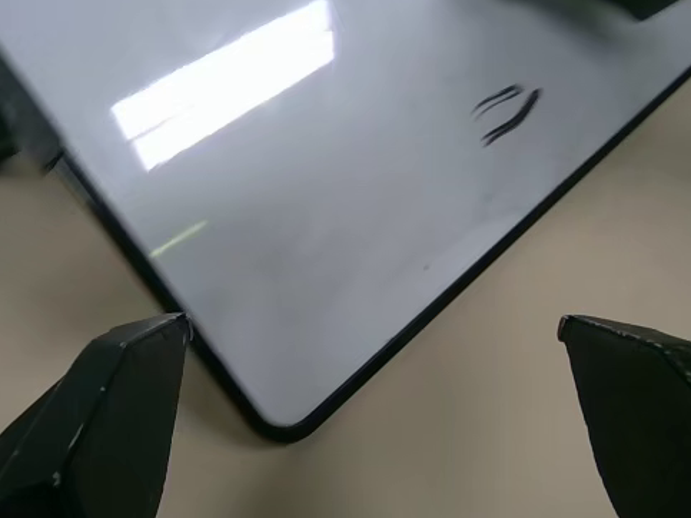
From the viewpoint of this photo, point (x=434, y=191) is 17.0 cm away.
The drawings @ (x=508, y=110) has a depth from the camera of 18.6 cm.
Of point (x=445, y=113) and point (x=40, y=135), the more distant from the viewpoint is point (x=445, y=113).
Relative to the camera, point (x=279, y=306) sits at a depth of 14.2 cm.
